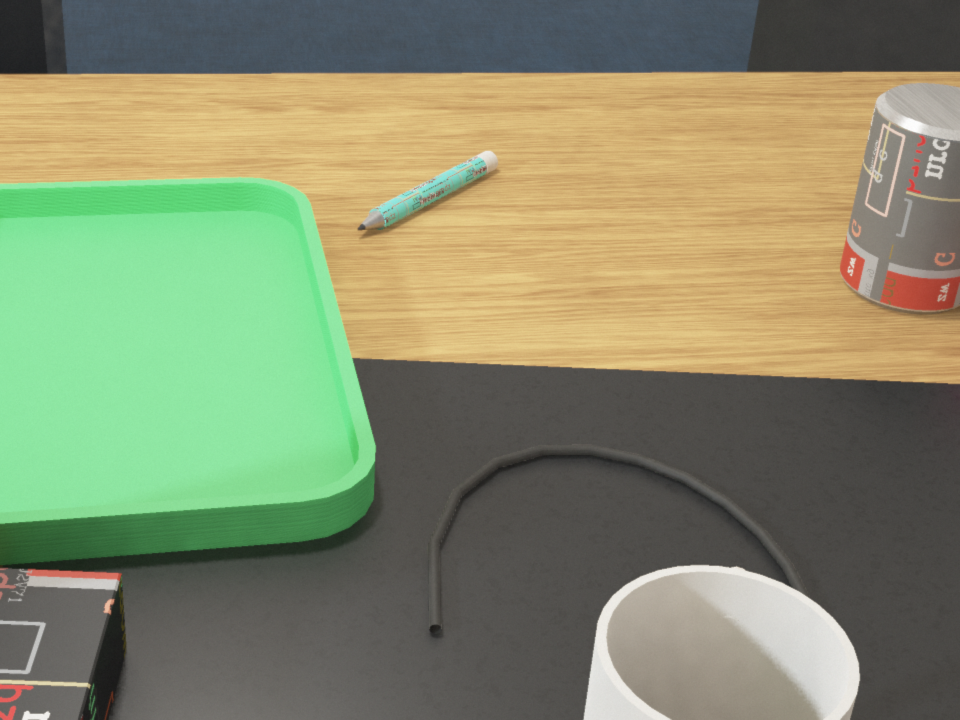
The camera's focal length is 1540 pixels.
**Question:** Judge whether the can at (908, 204) lies more than 30 cm away from the camera. (Y/N)
**Answer:** Y

**Question:** the marker at (429, 191) further than 220 cm from cam
(Y/N)
**Answer:** N

**Question:** Along the optical axis, what's the offset from the point at (115, 502) to the point at (628, 349)?
**Answer:** 14.6 cm

